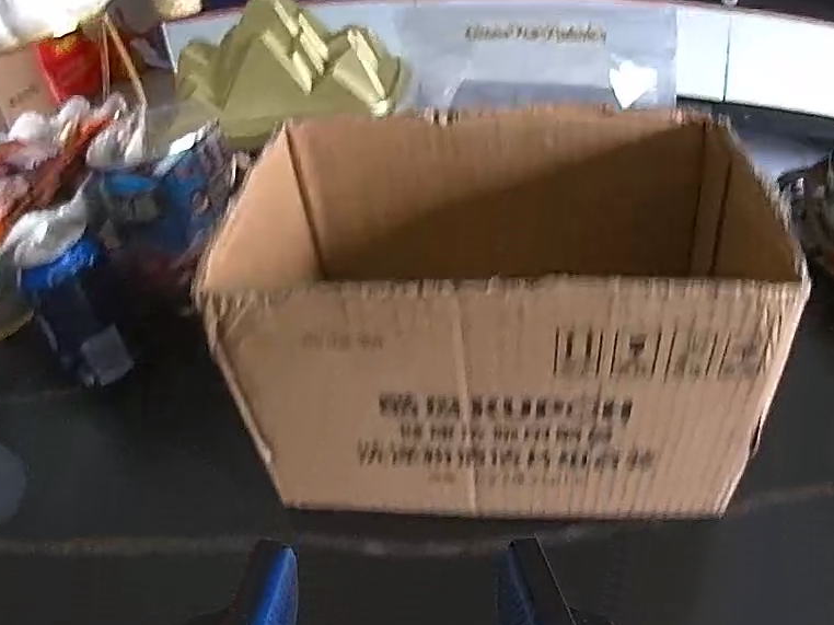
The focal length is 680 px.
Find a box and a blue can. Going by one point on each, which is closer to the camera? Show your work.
Box: at (547, 311), depth ≈ 22.8 cm
Blue can: at (72, 291), depth ≈ 38.7 cm
Comparison: 22.8 < 38.7
Closer: box
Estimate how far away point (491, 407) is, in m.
0.270
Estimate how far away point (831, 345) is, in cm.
38.2
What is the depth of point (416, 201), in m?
0.370
